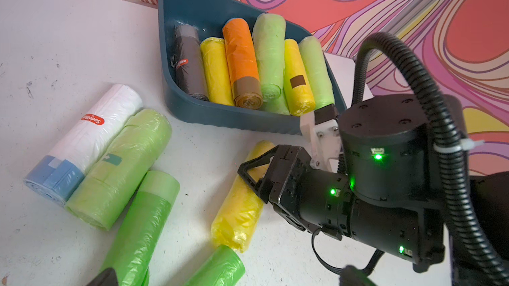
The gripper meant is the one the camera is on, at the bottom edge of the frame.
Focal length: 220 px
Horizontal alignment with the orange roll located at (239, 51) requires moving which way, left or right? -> right
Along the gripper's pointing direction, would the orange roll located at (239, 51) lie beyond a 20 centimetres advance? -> yes
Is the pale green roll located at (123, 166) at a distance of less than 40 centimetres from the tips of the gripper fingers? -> yes
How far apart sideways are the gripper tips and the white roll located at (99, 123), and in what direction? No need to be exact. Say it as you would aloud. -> fourteen centimetres to the left
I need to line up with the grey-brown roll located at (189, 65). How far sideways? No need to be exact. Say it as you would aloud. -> six centimetres to the left
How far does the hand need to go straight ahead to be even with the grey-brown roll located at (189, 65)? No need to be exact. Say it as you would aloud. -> thirty-one centimetres
